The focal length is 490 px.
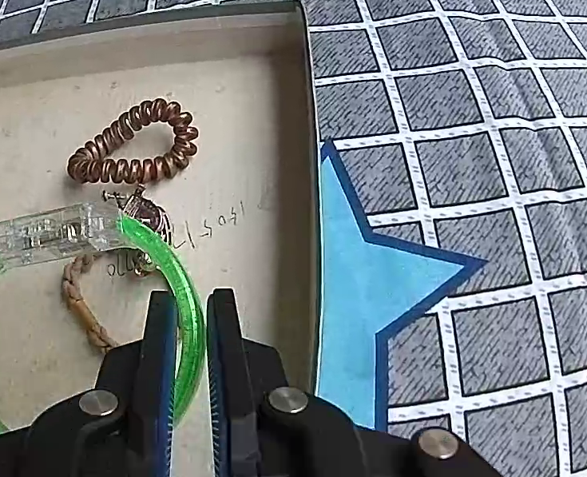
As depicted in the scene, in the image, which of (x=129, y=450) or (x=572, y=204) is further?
(x=572, y=204)

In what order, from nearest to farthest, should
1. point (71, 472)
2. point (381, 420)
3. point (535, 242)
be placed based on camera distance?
point (71, 472)
point (381, 420)
point (535, 242)

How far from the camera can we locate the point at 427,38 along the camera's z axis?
0.243 metres

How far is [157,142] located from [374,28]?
134 mm

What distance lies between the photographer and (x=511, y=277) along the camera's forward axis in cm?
18.7

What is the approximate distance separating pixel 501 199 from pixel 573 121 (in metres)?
0.067

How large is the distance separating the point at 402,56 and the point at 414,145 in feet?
0.187

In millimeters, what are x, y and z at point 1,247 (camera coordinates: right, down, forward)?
(-82, 4, 123)

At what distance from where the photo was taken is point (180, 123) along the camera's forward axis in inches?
8.17

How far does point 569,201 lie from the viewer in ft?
0.652

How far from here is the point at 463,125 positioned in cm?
21.9

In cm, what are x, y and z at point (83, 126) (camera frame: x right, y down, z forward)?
(-10.8, -5.7, 23.3)

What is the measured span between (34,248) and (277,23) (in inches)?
6.45

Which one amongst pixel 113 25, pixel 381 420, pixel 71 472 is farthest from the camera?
pixel 113 25

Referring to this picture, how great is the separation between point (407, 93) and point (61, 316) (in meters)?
0.190

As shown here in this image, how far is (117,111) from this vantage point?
23.5 centimetres

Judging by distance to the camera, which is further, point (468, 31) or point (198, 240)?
point (468, 31)

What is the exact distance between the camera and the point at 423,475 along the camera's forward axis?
0.216ft

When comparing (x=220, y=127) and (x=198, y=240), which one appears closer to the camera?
(x=198, y=240)

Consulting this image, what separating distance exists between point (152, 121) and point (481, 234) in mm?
153

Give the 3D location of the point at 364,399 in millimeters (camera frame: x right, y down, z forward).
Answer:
(28, 59, 173)

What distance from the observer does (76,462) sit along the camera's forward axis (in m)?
0.061

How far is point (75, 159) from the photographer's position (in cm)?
20.4
